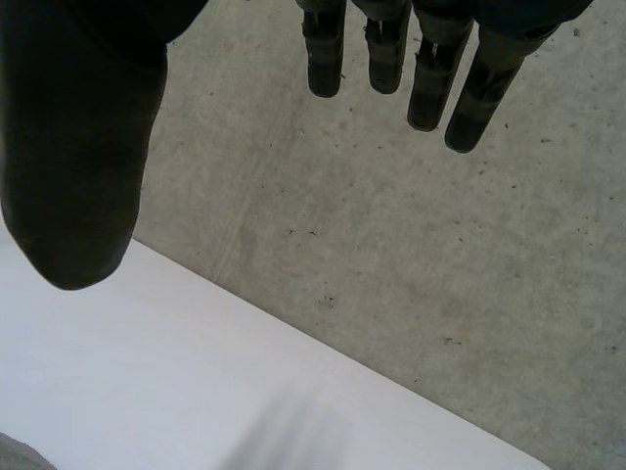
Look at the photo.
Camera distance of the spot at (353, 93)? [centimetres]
63.0 cm

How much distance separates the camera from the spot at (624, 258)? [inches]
21.6 in

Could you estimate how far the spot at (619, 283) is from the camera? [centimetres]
55.4 cm

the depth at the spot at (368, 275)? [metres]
0.650 m

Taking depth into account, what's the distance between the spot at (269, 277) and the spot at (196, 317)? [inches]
6.2 in

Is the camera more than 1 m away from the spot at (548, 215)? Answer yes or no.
no

